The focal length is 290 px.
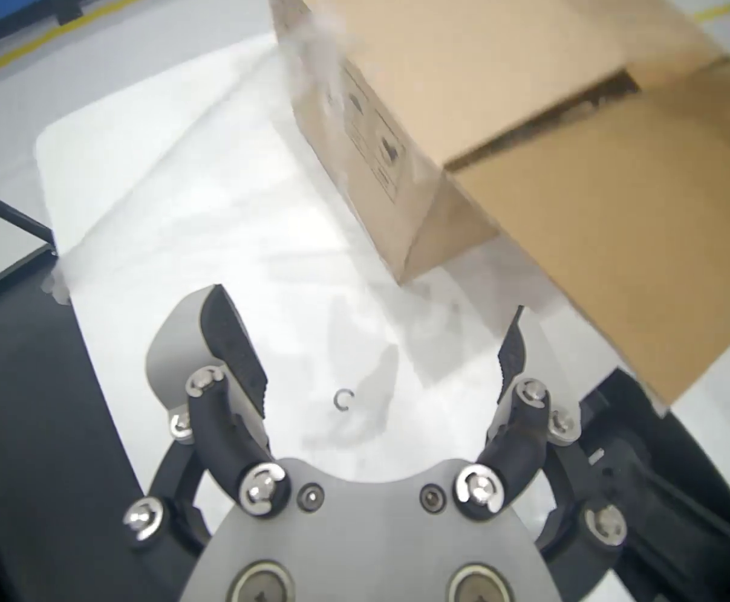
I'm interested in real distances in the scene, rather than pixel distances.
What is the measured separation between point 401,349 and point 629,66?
0.26 metres

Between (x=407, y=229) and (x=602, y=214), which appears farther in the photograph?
(x=407, y=229)

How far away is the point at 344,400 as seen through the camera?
25.4cm

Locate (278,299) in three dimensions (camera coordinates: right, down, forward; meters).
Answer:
(-0.083, -0.002, 0.279)

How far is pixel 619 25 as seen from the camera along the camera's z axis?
0.551 ft

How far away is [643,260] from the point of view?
0.11 meters

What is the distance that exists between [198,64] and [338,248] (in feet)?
1.09

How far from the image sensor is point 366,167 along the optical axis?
0.21 m

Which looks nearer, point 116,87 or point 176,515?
point 176,515

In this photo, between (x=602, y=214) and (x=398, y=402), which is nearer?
(x=602, y=214)

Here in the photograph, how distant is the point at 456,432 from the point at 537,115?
0.770 ft

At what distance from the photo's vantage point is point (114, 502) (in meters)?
0.23

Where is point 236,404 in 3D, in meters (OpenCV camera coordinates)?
(-0.037, 0.029, 0.083)

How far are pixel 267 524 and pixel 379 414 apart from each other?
206mm

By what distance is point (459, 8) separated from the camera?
6.29 inches

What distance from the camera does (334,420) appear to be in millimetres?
249

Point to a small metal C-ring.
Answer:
(344,399)

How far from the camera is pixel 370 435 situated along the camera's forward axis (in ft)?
0.81
